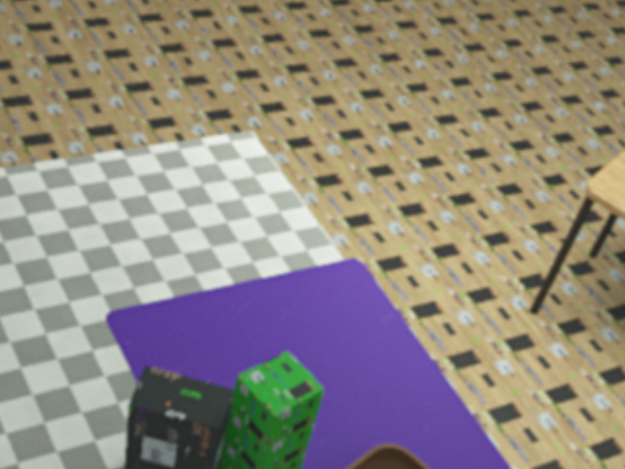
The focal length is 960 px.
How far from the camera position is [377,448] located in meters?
1.19

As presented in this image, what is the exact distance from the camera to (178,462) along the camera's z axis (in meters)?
1.06

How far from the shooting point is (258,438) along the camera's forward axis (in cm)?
102.0

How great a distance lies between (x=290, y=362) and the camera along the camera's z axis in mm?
1039

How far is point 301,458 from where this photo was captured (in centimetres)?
109.6

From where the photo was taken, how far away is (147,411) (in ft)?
3.32
